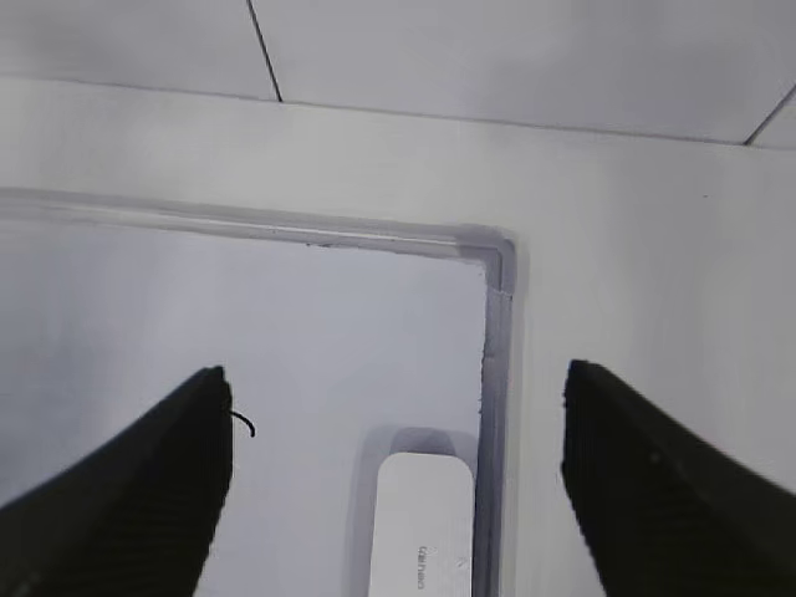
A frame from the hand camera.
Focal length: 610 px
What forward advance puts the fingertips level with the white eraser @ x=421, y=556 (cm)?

The approach-axis offset between the TCP and the white eraser @ x=421, y=556 is 18.4cm.

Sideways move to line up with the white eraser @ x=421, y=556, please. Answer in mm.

The off-center distance of the white eraser @ x=421, y=556 from the gripper centerline is 19mm right.

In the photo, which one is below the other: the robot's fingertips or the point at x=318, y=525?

The point at x=318, y=525 appears below the robot's fingertips in the photo.

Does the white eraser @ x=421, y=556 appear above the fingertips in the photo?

No.

